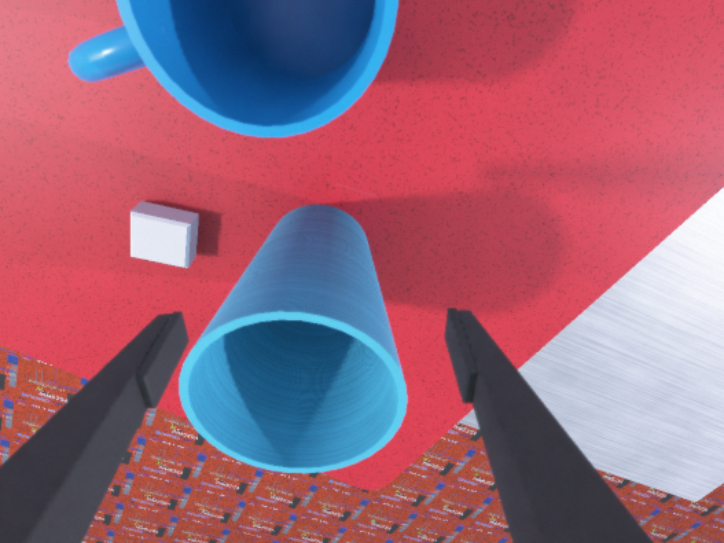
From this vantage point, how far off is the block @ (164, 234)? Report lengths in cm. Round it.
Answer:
22
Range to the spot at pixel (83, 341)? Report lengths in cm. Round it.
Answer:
27
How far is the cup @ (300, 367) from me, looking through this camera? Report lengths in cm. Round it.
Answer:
21
